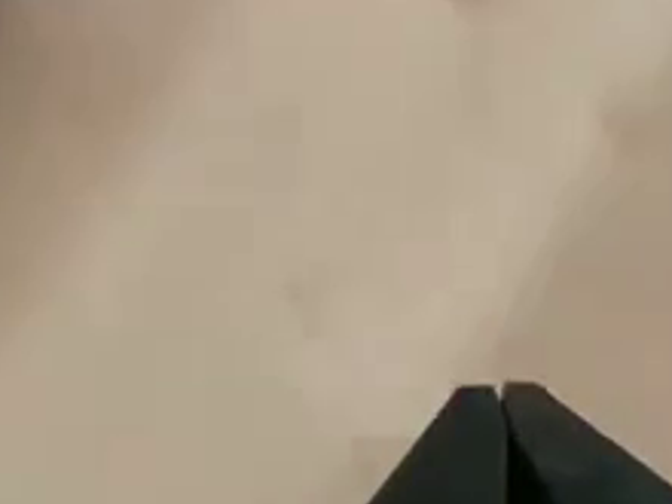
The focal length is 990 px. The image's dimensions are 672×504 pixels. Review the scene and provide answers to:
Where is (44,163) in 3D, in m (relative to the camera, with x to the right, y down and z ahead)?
(-0.068, -0.021, 0.238)

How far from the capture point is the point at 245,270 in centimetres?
22.7

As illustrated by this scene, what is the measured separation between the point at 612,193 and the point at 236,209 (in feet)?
0.284

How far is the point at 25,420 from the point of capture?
0.734 feet

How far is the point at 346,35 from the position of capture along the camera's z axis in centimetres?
23.9

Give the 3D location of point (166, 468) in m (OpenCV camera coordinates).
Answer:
(-0.037, 0.047, 0.219)

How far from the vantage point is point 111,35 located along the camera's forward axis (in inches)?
9.61

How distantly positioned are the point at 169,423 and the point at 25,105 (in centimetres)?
8.4

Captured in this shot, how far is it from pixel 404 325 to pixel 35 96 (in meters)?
0.104

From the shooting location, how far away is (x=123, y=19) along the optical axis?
0.245 metres

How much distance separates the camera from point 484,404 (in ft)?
0.320

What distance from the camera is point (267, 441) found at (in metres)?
0.218

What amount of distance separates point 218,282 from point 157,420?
33 millimetres

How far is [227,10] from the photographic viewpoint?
0.243 m

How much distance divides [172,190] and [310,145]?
0.034 metres

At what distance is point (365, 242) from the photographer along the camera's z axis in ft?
0.742

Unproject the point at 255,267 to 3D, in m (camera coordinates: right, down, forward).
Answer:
(-0.018, 0.004, 0.227)

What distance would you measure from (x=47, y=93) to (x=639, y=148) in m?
0.141
